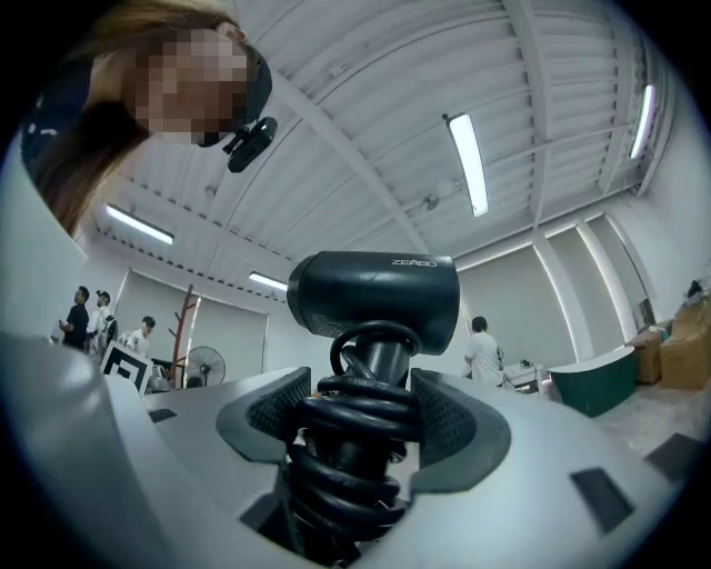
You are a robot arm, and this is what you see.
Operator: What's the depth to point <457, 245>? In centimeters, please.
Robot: 298.6
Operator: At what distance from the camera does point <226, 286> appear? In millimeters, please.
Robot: 3805
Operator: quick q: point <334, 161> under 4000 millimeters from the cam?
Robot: yes
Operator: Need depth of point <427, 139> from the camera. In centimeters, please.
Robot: 138.7
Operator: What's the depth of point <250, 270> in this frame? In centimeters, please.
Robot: 335.2
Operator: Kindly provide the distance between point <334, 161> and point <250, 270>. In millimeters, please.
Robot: 2938
